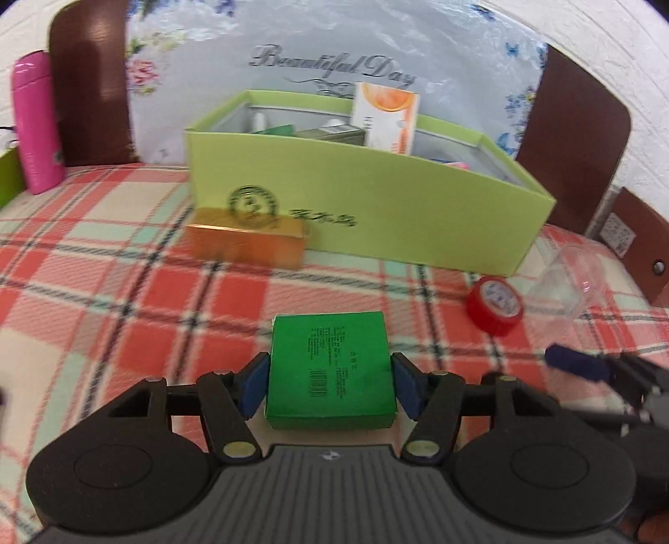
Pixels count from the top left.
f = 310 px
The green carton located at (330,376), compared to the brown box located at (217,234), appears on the right side in the image.
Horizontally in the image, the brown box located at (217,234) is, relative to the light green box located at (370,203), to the left.
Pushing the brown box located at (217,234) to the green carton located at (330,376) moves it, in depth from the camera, closer
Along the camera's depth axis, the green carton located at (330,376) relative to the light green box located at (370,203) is closer.
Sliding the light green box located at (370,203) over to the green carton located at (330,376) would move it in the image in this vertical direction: down.
